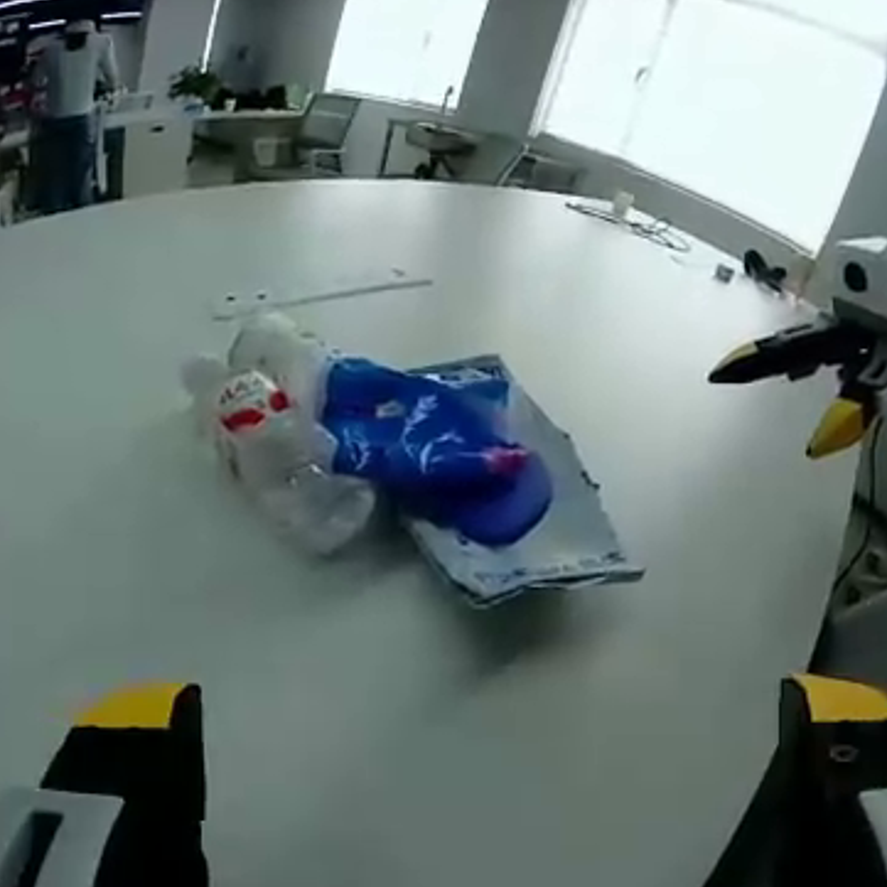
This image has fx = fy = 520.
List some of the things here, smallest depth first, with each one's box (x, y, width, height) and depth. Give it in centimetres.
1. clear plastic bottle: [214, 371, 162, 184]; 26.3 cm
2. blue plastic bag: [319, 359, 231, 186]; 28.2 cm
3. black cable: [565, 201, 128, 52]; 160.1 cm
4. office chair: [499, 145, 83, 49]; 222.6 cm
5. green potted plant: [170, 66, 54, 45]; 229.6 cm
6. office chair: [251, 93, 108, 86]; 255.4 cm

